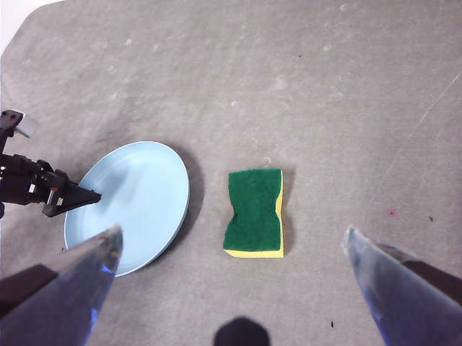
### Give the two-axis move, ignoring depth, that centers the gripper on the sponge. Give it in meters.
0.02 m right and 0.12 m down

### How much space is there between your fingertips and the round light-blue plate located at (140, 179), in meters?
approx. 0.38 m

### How much more forward travel do the fingers need to be level with the sponge, in meters?
approx. 0.19 m

